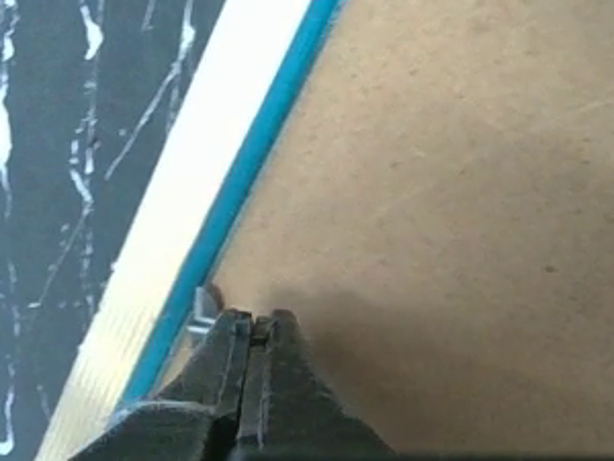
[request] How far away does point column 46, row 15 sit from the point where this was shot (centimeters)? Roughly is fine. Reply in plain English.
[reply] The distance from the camera to point column 46, row 15 is 21 cm.
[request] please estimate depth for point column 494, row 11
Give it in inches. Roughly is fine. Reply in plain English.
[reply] The estimated depth of point column 494, row 11 from the camera is 5 in.
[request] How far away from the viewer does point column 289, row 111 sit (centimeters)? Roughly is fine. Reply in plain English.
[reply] Looking through the camera, point column 289, row 111 is about 15 cm away.
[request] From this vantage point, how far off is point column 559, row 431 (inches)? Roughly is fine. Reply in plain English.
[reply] In camera coordinates, point column 559, row 431 has a depth of 5 in.
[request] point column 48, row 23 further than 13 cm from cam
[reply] Yes.
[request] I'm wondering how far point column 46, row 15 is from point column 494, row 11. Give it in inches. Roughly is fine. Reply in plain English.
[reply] A straight line from point column 494, row 11 to point column 46, row 15 would be 5 in long.
